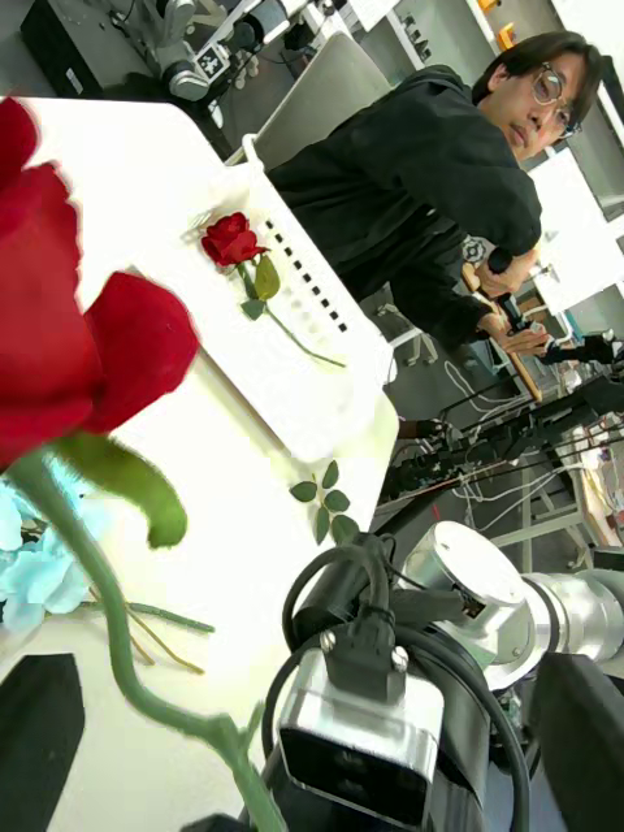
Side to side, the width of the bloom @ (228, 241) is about 68 mm.
